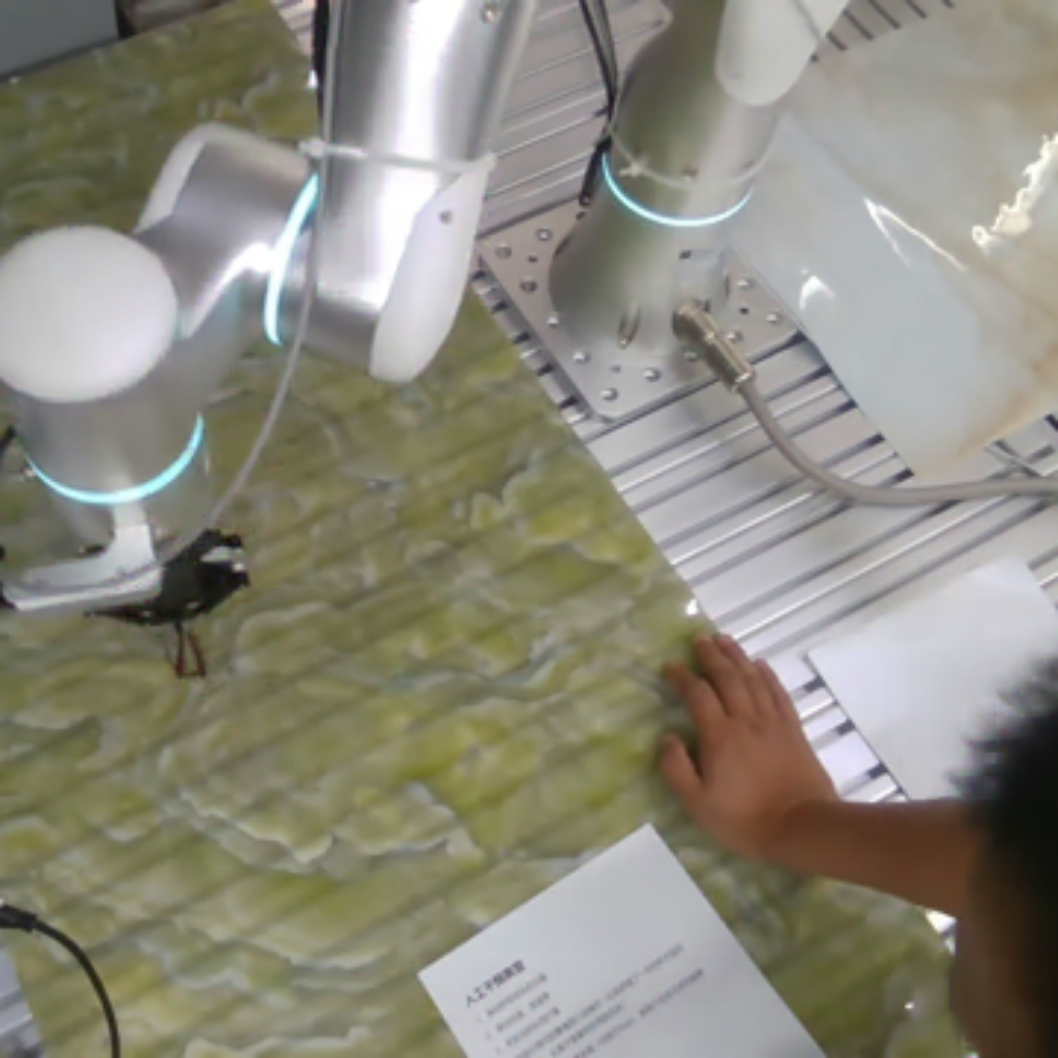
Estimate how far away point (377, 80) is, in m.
0.640
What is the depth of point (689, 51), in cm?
95.9
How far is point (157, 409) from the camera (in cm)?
67.2
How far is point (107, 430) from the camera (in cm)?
66.1
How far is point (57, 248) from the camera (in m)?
0.601
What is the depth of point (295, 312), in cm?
69.4
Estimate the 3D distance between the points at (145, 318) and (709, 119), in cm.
56.3
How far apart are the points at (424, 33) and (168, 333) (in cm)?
18.2
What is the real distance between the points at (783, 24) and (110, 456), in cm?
55.7
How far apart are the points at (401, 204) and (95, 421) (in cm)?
18.2
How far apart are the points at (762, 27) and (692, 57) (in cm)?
6.7
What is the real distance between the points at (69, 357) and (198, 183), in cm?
13.2
